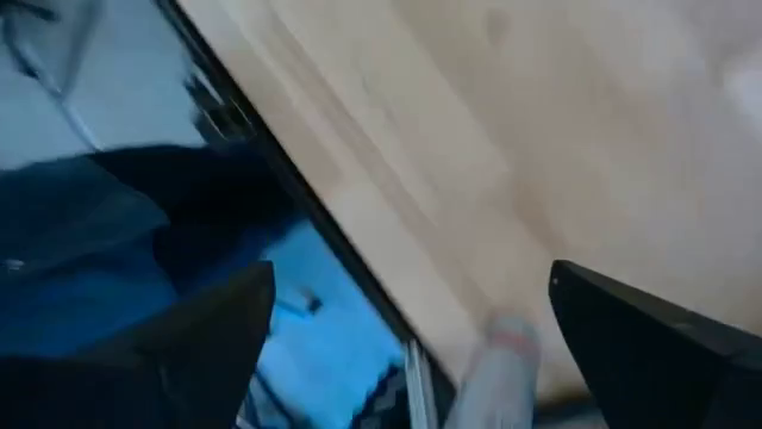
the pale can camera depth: 32.9 centimeters.
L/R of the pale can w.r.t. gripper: Right.
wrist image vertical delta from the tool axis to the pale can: Down by 17.2 centimeters.
